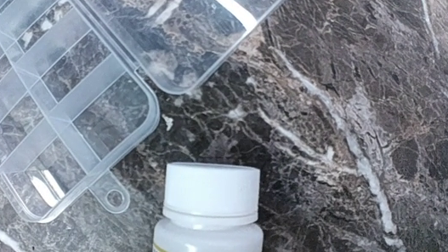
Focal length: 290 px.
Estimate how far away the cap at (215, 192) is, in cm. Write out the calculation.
True size ~ 2.6 cm
Edges: (165, 189), (258, 196)
Size in the image = sqrt((258 - 165)**2 + (196 - 189)**2) = 93 px
Depth = focal length * true size / size in the image = 290 * 2.6 / 93 = 8.1 cm
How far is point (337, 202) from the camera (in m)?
0.104
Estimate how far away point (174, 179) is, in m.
0.080
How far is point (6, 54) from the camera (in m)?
0.110
